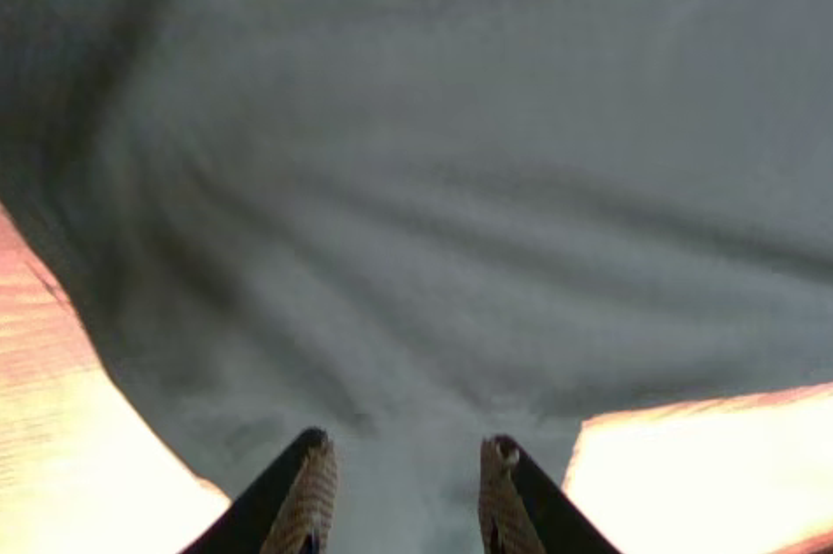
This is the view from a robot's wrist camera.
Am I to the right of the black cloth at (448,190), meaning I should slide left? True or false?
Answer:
false
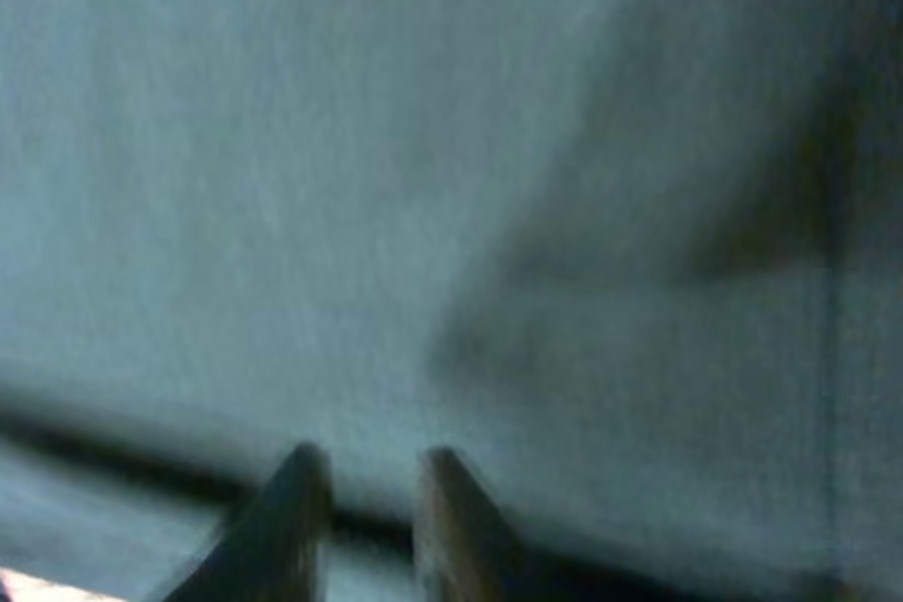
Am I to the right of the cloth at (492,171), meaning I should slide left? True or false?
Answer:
false
